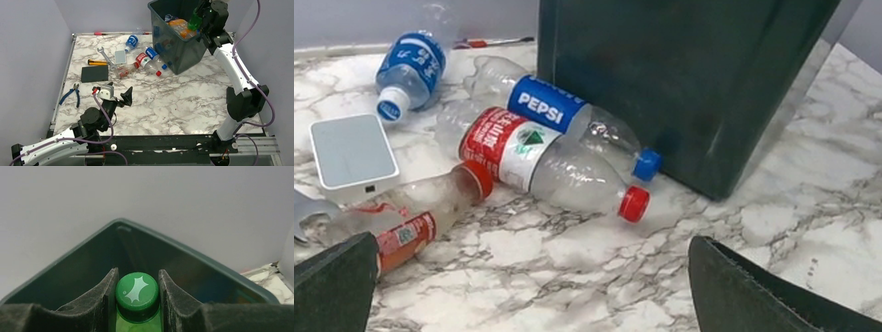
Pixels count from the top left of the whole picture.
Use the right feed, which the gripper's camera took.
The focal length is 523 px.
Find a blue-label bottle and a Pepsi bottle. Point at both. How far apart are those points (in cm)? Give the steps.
Blue-label bottle: at (409, 75), depth ≈ 55.5 cm
Pepsi bottle: at (552, 108), depth ≈ 54.0 cm
Gap across the image ≈ 15.6 cm
Depth gap = 55.5 − 54.0 = 1.5 cm
Straight-line distance = √(gap across the image² + depth gap²) = √(15.6² + 1.5²) = 15.7 cm
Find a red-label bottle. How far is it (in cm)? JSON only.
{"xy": [532, 159], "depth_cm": 48.7}
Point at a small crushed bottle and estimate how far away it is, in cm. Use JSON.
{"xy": [408, 228], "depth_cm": 40.7}
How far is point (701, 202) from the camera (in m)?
0.54
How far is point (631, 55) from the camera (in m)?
0.50
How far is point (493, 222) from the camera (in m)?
0.49
